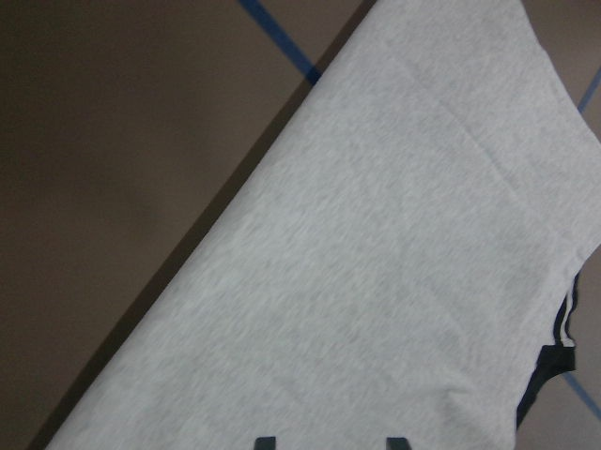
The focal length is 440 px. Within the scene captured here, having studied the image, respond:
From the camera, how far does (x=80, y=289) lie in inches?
8.52

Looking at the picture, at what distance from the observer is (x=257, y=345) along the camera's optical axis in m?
0.26

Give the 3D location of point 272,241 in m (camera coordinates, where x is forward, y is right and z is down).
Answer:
(0.260, -0.017, 0.008)

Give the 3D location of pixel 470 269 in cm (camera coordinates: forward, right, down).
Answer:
(35.2, 13.6, 3.4)

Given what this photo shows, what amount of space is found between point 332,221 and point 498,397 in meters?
0.24

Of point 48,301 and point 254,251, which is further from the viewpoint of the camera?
point 254,251

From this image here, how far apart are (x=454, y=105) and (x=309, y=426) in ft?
0.82

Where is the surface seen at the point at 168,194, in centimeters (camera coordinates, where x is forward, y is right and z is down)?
(23.3, -7.1, -1.8)

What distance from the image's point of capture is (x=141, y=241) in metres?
0.23

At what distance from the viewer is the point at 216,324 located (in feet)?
0.81

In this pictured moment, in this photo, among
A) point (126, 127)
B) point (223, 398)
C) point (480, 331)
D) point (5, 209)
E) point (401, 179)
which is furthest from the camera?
point (480, 331)

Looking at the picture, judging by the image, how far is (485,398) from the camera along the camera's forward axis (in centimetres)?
37.3

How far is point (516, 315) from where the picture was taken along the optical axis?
390mm

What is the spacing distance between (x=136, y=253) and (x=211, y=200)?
0.05m

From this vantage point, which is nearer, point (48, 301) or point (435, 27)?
point (48, 301)

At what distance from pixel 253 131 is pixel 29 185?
0.12 metres

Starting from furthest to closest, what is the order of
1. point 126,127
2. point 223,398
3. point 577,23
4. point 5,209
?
point 577,23
point 223,398
point 126,127
point 5,209

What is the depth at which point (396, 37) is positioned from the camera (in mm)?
300

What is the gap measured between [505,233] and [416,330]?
0.12 metres

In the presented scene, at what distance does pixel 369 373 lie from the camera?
0.30 m

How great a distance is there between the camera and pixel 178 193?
0.24 metres

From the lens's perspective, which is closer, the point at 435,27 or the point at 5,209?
the point at 5,209

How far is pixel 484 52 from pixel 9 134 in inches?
12.79
